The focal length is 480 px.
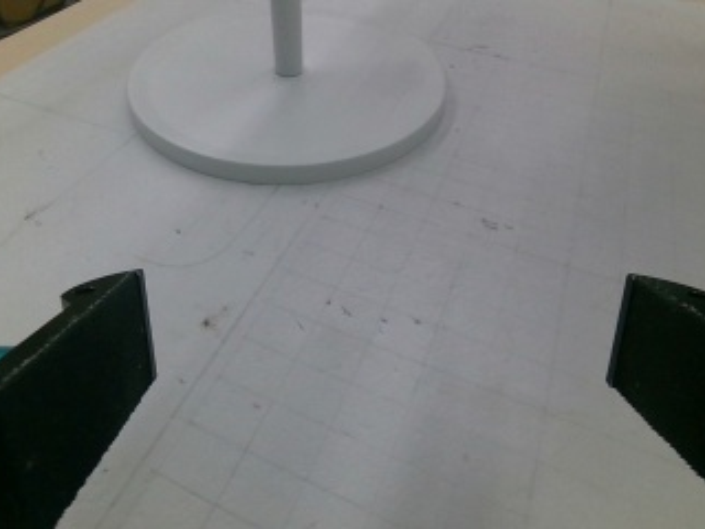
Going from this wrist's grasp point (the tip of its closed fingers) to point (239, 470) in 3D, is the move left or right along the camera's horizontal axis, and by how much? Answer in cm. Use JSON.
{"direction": "left", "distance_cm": 4.4}

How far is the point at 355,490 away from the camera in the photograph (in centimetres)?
15.7

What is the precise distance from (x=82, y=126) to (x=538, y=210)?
27.8 centimetres

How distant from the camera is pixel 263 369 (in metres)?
0.185

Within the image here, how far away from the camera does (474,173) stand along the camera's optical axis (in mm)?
284

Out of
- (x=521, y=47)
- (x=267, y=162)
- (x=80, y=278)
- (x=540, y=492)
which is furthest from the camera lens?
(x=521, y=47)

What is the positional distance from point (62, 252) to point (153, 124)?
0.097 metres

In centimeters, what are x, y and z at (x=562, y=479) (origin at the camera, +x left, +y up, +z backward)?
(-7.1, -7.3, -16.5)

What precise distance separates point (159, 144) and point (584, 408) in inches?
9.85

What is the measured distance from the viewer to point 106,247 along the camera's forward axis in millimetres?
224

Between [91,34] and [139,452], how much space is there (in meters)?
0.362

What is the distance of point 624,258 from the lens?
0.787ft

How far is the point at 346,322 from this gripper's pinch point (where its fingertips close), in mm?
93

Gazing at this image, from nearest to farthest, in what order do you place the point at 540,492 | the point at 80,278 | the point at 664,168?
the point at 540,492 < the point at 80,278 < the point at 664,168

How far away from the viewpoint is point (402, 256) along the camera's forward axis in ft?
0.762

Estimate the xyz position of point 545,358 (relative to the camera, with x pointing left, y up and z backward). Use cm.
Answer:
(-7.8, -3.8, -19.8)

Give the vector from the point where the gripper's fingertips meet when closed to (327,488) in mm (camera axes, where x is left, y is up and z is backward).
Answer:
(14, -67, -44)

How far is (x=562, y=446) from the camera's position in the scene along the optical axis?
0.173 m

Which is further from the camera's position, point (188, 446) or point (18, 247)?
point (18, 247)

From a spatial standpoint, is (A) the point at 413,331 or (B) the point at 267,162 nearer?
(A) the point at 413,331

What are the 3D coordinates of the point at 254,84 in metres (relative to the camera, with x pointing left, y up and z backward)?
(0.064, 0.118, -0.308)

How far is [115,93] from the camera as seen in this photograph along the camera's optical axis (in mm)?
317

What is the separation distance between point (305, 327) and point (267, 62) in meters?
0.212

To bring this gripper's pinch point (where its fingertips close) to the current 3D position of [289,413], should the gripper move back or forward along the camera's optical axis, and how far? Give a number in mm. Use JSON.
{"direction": "forward", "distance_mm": 61}

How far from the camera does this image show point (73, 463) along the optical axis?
67 millimetres

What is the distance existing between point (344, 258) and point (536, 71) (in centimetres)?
24.6

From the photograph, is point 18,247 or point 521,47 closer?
point 18,247
